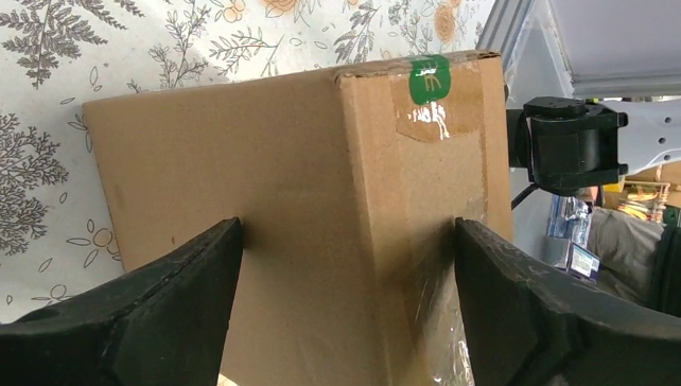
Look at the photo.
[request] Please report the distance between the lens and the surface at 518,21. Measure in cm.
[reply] It's 58.8 cm away.
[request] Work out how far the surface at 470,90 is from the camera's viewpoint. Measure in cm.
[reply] It's 14.5 cm away.
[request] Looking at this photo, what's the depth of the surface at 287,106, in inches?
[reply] Estimated at 4.6 in.
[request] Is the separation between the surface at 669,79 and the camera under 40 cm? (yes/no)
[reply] No.
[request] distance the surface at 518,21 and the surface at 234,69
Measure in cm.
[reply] Looks like 45.2 cm.
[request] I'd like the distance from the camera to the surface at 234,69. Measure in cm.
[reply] 28.9 cm or so.
